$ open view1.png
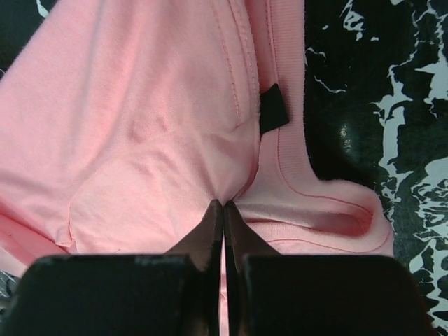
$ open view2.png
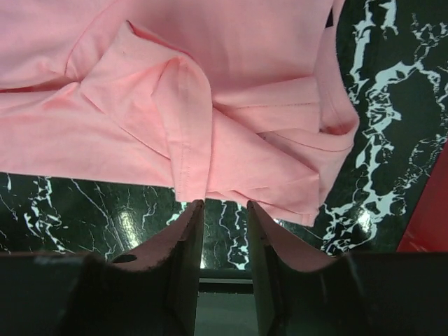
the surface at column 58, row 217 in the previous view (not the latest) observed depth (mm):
223
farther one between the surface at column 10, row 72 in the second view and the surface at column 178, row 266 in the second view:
surface at column 10, row 72 in the second view
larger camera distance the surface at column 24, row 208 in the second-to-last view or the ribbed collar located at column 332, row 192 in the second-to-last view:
surface at column 24, row 208 in the second-to-last view
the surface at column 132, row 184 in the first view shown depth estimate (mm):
170
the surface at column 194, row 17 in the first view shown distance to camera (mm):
104
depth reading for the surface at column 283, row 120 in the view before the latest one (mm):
118
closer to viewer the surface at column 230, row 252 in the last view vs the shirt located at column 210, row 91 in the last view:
shirt located at column 210, row 91 in the last view
